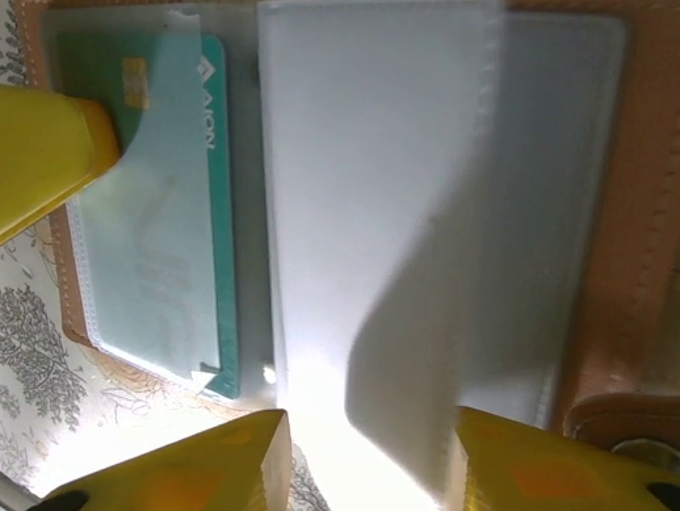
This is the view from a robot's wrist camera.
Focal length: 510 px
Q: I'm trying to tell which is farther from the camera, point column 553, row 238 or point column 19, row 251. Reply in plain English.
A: Probably point column 19, row 251.
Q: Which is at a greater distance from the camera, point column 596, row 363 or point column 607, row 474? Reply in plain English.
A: Point column 596, row 363 is deeper.
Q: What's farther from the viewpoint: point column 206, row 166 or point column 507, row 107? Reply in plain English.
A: Looks like point column 206, row 166.
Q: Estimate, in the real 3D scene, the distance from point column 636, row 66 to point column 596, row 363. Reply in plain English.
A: Close to 2 inches.
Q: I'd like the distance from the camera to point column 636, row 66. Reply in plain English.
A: That's 3 inches.
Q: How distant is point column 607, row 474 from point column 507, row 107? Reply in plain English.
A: Roughly 2 inches.
